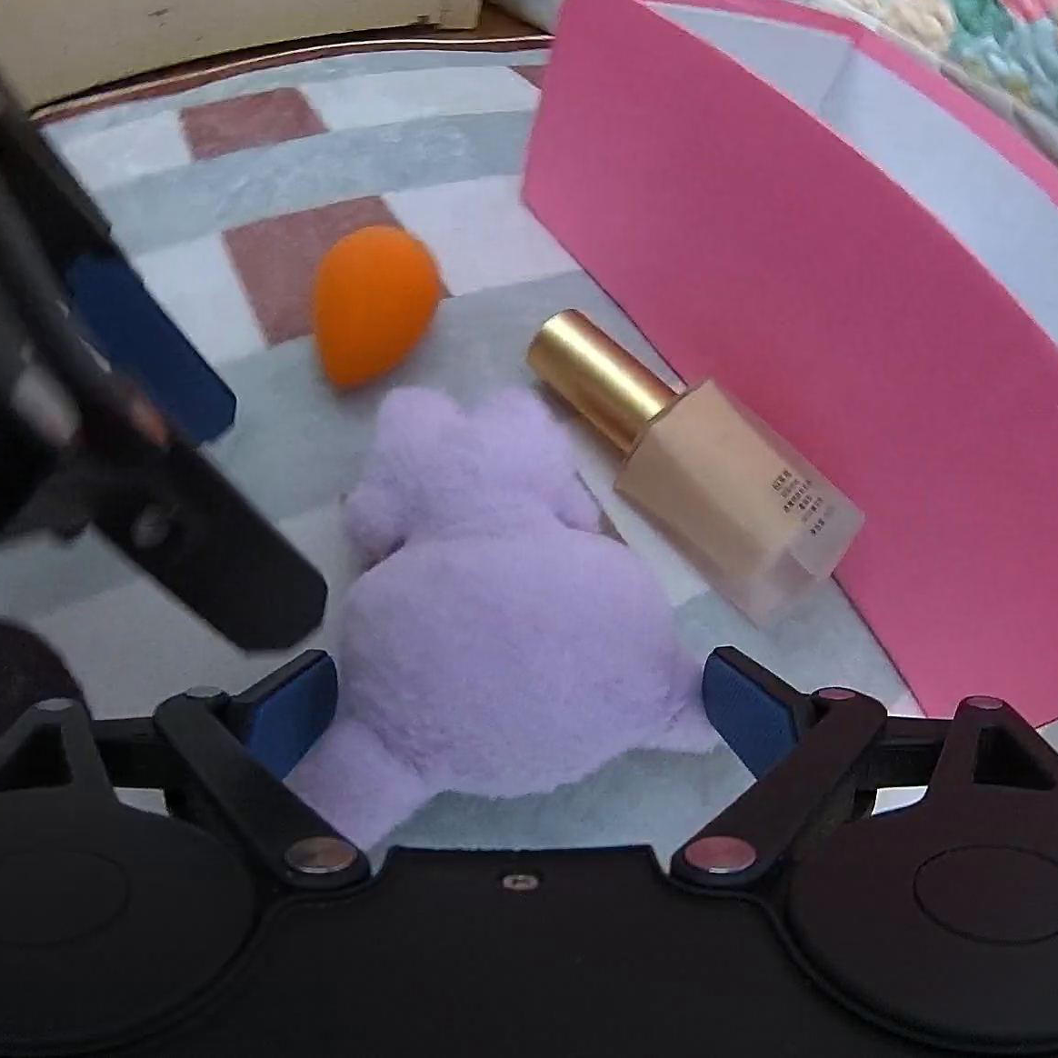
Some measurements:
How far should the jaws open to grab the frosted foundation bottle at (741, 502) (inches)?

1.7

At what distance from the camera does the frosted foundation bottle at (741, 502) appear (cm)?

17.6

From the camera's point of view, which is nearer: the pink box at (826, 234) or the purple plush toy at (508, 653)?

purple plush toy

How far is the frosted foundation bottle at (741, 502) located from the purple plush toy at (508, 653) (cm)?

8.2

